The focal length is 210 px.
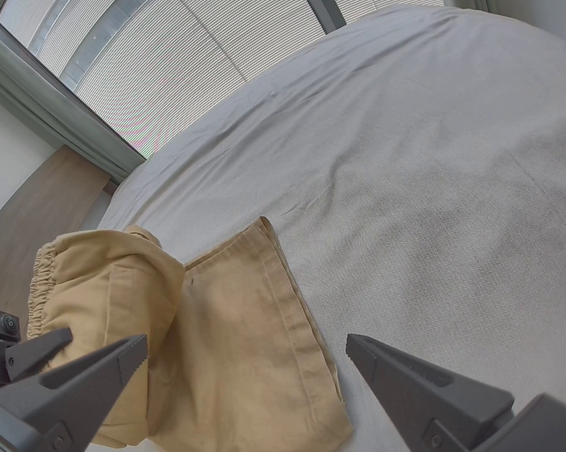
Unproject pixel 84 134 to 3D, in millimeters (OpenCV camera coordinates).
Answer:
(-1131, -552, 859)

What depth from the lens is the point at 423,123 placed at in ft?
0.815

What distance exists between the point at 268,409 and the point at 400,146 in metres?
0.314

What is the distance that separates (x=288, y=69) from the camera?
0.698 metres

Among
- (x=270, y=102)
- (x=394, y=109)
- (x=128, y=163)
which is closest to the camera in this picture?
(x=394, y=109)

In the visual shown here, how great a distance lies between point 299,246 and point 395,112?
0.815ft

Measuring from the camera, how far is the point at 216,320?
9.29 inches

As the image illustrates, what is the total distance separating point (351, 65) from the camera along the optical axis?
456mm

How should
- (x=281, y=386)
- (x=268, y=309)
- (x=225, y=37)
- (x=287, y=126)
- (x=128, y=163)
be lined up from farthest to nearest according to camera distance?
1. (x=128, y=163)
2. (x=225, y=37)
3. (x=287, y=126)
4. (x=268, y=309)
5. (x=281, y=386)

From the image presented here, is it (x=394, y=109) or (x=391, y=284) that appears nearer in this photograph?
(x=391, y=284)

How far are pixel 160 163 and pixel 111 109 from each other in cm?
64.2

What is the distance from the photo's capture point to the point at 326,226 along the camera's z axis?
0.237 meters

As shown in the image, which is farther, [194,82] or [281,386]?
[194,82]

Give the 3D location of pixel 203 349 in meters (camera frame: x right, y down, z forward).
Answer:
(-0.089, 0.145, 0.216)

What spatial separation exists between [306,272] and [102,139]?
1.414 meters

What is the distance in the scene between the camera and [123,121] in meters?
1.004

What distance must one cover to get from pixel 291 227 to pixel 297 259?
4.5 cm

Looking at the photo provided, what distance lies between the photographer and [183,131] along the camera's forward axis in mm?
1002

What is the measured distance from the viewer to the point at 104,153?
0.994 metres

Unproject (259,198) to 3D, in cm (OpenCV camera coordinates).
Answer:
(-3.5, -4.1, 32.3)

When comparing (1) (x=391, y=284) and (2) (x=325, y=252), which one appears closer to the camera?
(1) (x=391, y=284)

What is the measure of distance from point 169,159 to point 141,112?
0.583 m

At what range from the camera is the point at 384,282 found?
6.89 inches
